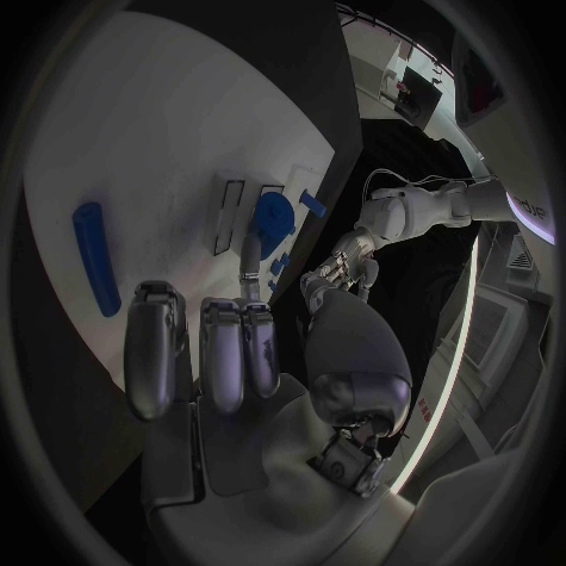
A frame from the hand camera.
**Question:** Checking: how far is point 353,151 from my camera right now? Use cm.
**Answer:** 42.0 cm

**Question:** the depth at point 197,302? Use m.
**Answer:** 0.153 m

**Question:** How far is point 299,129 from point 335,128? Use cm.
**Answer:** 12.8 cm

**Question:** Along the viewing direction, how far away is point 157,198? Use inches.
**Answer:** 2.7 in

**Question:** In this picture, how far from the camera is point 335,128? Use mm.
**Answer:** 219 mm

